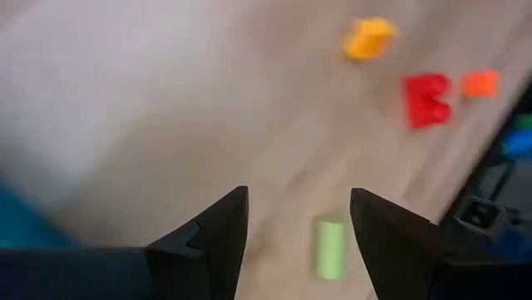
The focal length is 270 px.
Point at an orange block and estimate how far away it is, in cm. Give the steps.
Position in the image: (480, 82)
Endpoints: (480, 72), (481, 96)
Apparent size = √((481 − 480)² + (96 − 72)²) = 24 px
Actual size ≈ 3.3 cm
Distance from the camera = focal length × actual size ÷ apparent size = 270 × 3.3 ÷ 24 = 37.1 cm
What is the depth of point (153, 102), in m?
0.209
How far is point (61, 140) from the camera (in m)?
0.188
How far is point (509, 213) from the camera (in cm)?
35.9
